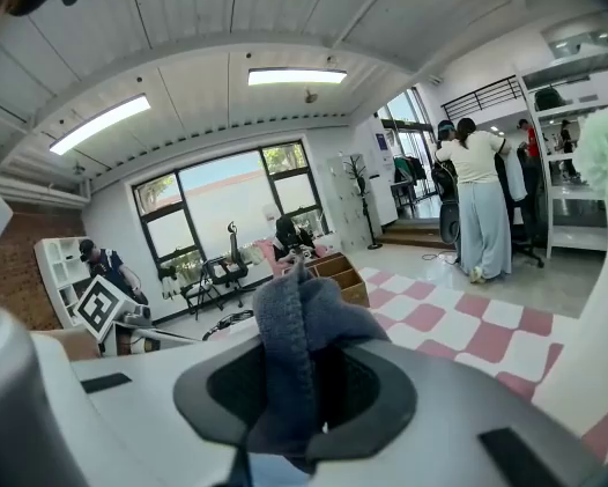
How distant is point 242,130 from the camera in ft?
9.260

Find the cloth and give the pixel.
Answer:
(297, 329)

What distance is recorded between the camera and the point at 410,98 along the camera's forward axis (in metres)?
4.296

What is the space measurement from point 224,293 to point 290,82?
3.542m

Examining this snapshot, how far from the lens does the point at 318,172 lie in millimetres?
3406

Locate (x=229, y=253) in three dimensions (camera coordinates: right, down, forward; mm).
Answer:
(-1404, 196, 3141)

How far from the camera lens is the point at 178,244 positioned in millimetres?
2920

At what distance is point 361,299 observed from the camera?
399 millimetres

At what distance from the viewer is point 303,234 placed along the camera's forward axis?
1.875m

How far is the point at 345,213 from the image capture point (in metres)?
3.142

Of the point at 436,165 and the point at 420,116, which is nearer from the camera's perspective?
the point at 436,165

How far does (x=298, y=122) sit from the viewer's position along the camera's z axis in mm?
3159

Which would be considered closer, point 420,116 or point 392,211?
point 392,211

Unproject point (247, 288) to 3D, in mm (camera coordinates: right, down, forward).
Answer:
(-988, 797, 2952)

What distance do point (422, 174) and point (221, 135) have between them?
501.8 cm

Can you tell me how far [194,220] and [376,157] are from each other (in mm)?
4272

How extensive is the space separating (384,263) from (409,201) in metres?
2.638

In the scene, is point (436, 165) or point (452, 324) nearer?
point (452, 324)
